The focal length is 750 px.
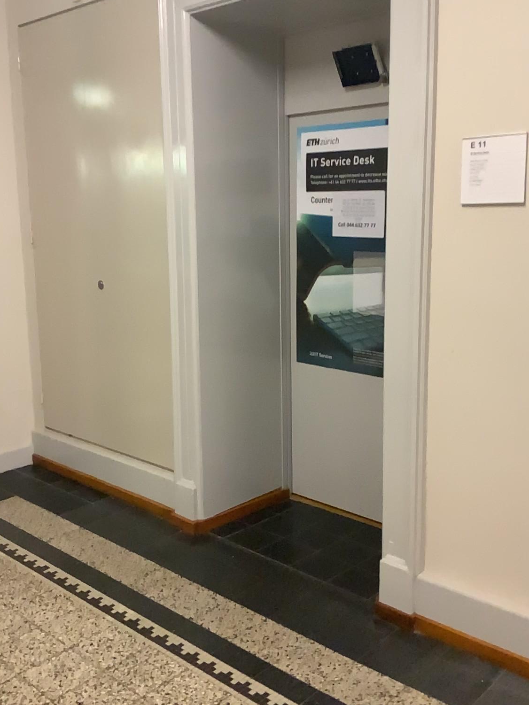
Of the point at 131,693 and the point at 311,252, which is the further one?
the point at 311,252

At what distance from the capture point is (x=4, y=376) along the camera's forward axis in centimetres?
436

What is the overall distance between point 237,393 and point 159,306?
1.91 ft

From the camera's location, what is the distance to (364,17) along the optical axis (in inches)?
124

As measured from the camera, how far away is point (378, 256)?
344 cm

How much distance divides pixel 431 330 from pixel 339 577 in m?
1.19

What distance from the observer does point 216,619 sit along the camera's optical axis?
112 inches

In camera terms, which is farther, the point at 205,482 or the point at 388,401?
the point at 205,482

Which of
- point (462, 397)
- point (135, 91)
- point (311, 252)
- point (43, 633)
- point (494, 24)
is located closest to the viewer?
point (494, 24)

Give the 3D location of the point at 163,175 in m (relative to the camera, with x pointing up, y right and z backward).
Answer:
(0.81, -0.46, -3.39)

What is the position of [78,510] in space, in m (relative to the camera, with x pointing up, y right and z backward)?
(-0.80, -0.94, -3.83)

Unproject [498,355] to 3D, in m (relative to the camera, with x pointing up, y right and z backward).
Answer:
(-0.01, 0.76, -2.46)

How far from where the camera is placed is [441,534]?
271 cm

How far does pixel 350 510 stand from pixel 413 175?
1.90m

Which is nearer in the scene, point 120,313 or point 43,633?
point 43,633

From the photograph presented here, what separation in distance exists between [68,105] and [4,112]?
508 mm

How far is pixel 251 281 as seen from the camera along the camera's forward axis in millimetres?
3663

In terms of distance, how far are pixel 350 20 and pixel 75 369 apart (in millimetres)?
2324

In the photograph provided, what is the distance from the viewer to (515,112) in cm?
228

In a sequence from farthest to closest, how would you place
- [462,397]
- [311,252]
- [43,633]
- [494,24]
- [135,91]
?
[311,252], [135,91], [43,633], [462,397], [494,24]

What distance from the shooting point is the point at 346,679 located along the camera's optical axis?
2.49 metres

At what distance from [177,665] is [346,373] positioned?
1.61m

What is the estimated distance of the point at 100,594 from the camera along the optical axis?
3000 millimetres
